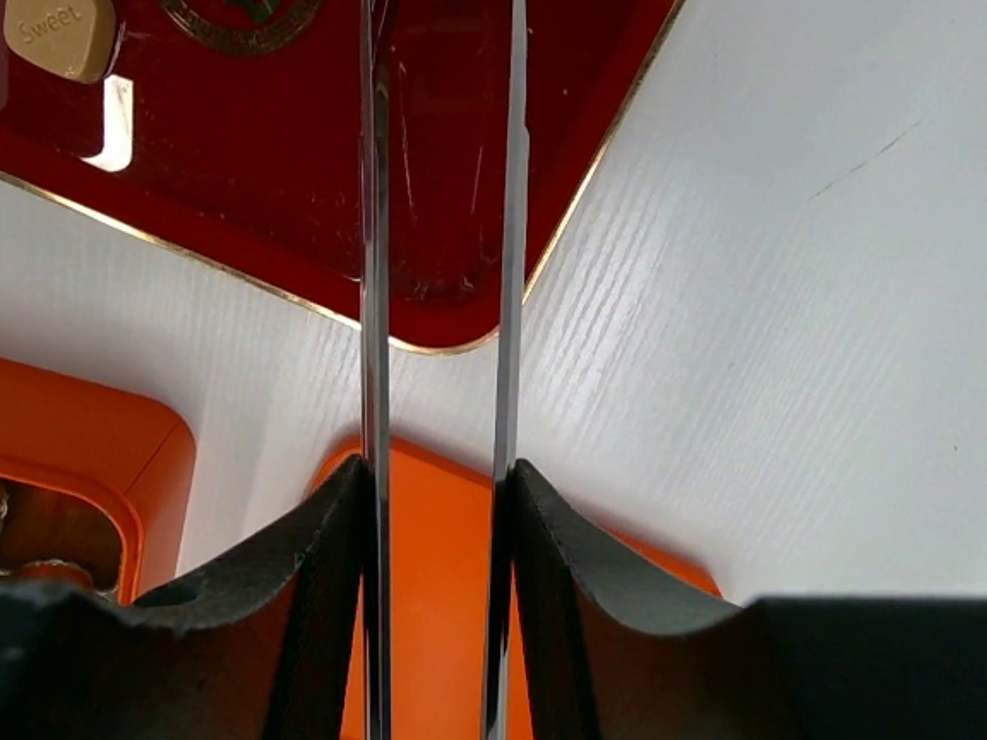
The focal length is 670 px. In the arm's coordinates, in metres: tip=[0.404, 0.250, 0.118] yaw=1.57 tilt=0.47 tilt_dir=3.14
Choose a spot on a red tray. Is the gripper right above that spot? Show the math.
Red tray: pixel (239, 177)
Spot straight below the gripper: (441, 346)
Gap right in the image ≈ -0.065 m
Gap up in the image ≈ 0.053 m
Image right, in the arm's axes = (cos(yaw), sin(yaw)) = (cos(1.57), sin(1.57)) = (0.001, 1.000)
Image up, in the arm's axes = (-sin(yaw), cos(yaw)) = (-1.000, 0.001)
Move = gap right × image right + gap up × image up = -0.065 × (0.001, 1.000) + 0.053 × (-1.000, 0.001) = (-0.053, -0.065) m
Goal = tip + move = (0.404, 0.250) + (-0.053, -0.065) = (0.351, 0.185) m
Distance to move = √((-0.053)² + (-0.065)²) = 0.084 m
Lined up (within 0.02 m)? 0.084 ≥ 0.02, so no
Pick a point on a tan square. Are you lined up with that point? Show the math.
Tan square: pixel (60, 19)
Spot straight below the gripper: (441, 346)
Gap right in the image ≈ -0.106 m
Gap up in the image ≈ 0.096 m
Image right, in the arm's axes = (cos(yaw), sin(yaw)) = (cos(1.57), sin(1.57)) = (0.001, 1.000)
Image up, in the arm's axes = (-sin(yaw), cos(yaw)) = (-1.000, 0.001)
Move = gap right × image right + gap up × image up = -0.106 × (0.001, 1.000) + 0.096 × (-1.000, 0.001) = (-0.096, -0.106) m
Goal = tip + move = (0.404, 0.250) + (-0.096, -0.106) = (0.308, 0.144) m
Distance to move = √((-0.096)² + (-0.106)²) = 0.143 m
Lined up (within 0.02 m)? 0.143 ≥ 0.02, so no
